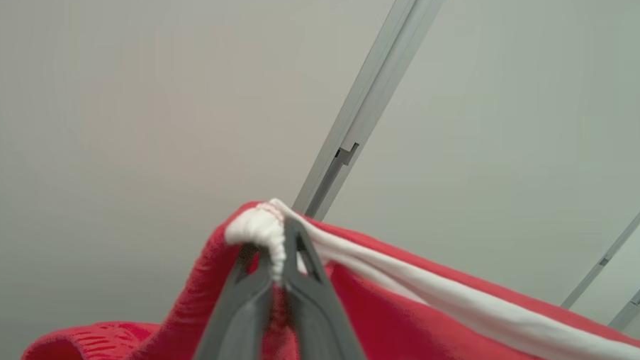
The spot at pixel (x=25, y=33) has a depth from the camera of twenty-six centimetres.
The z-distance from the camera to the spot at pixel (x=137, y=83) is thirty-two centimetres.
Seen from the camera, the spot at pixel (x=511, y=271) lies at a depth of eighty-nine centimetres.
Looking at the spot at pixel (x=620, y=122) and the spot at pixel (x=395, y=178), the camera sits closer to the spot at pixel (x=395, y=178).
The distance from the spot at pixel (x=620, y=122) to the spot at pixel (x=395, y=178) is fifty-nine centimetres.
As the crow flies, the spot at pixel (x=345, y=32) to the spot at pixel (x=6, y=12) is thirty-two centimetres.
